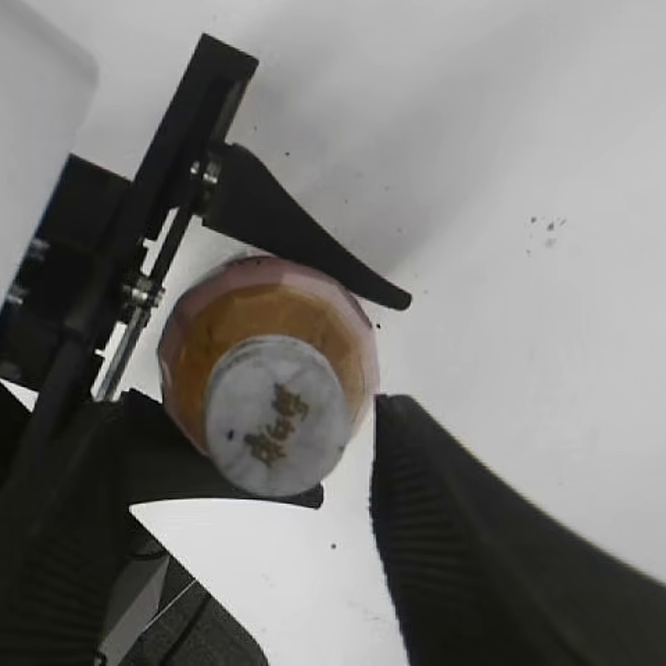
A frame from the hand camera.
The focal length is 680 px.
State the lateral offset of the bottle at (267, 350) with respect to the gripper tips. [cm] Digits only. Positive means right. -> 0.3
State the lateral offset of the white-grey cap at (276, 410) with respect to the gripper tips. [cm] Digits only. Use signs: + is right. -> 0.5
how far in front of the tool tip is the bottle at (267, 350), along the approach
[cm] Digits only. -> 1.8
In the wrist cam, what up/down offset separates the end effector's pointing axis from the bottle at (267, 350), in cm? Digits only. Count down as positive. -> -1.0
What is the projected distance from the fingertips to the white-grey cap at (276, 410) along the approach direction, in cm? Digits only. -> 1.0
